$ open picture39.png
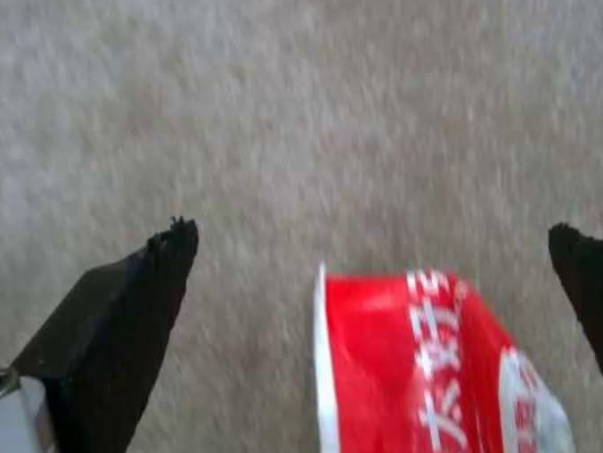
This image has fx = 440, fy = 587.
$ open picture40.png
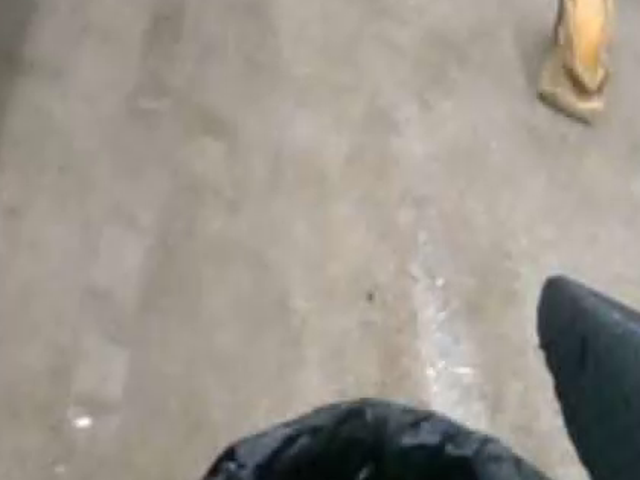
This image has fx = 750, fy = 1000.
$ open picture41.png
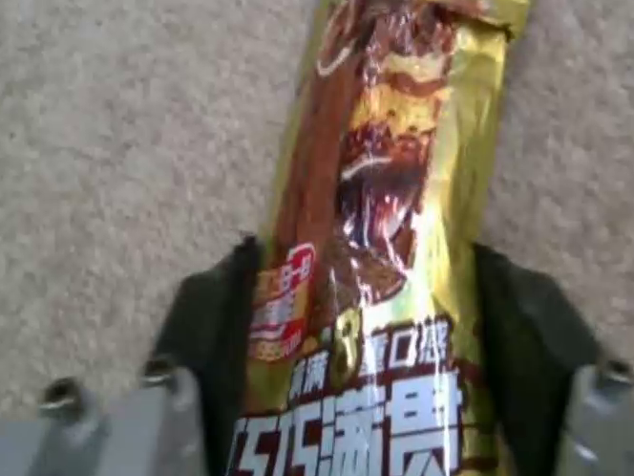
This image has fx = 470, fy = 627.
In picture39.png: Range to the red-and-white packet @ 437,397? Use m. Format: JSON {"answer_m": 0.154}
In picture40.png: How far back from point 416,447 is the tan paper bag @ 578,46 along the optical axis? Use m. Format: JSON {"answer_m": 0.727}
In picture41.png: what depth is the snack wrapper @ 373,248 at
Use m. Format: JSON {"answer_m": 0.105}
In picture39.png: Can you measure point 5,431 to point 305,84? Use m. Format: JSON {"answer_m": 0.206}
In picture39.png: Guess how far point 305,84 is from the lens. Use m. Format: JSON {"answer_m": 0.248}
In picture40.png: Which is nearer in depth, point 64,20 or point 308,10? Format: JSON {"answer": "point 64,20"}
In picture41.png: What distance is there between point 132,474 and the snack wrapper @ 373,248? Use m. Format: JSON {"answer_m": 0.062}
